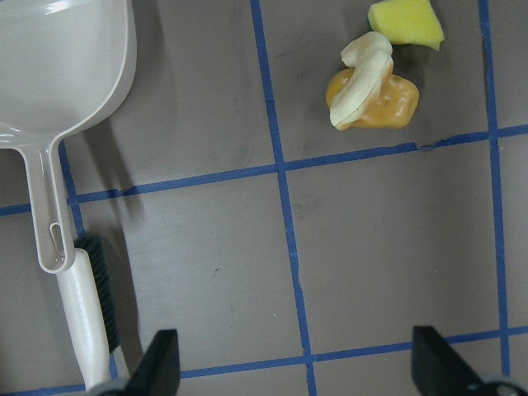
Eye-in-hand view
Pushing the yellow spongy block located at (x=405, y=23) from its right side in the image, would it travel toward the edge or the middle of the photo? the middle
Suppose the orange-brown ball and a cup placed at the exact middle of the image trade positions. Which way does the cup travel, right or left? right
